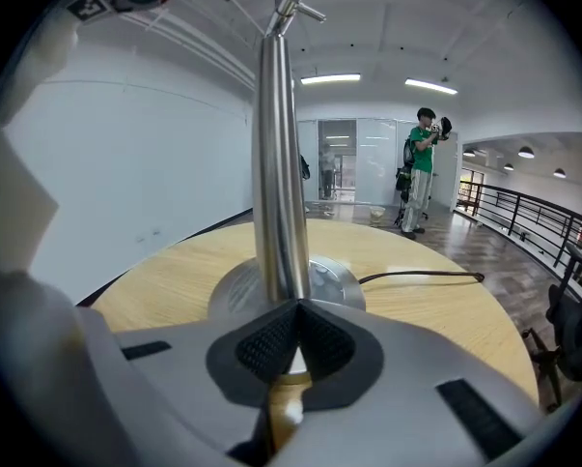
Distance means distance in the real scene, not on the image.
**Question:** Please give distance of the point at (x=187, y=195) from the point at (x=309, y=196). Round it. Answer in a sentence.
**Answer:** The point at (x=187, y=195) and the point at (x=309, y=196) sit about 3.4m from each other.

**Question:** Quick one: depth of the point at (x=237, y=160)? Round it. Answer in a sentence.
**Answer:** As far as I can tell, the point at (x=237, y=160) is 2.9m from the camera.

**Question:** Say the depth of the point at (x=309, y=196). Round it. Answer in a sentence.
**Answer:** From the lens, the point at (x=309, y=196) is about 4.5m away.

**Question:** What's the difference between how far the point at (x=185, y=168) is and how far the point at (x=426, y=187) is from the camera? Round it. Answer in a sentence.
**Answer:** With the point at (x=426, y=187) set to zero depth, the point at (x=185, y=168) sits at 0.3m.

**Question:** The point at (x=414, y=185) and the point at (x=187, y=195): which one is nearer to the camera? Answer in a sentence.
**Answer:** Depth-wise, of the point at (x=414, y=185) and the point at (x=187, y=195), the nearer is the point at (x=414, y=185).

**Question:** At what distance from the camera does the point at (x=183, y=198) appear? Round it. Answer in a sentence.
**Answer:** The point at (x=183, y=198) has a depth from the camera of 1.9m.

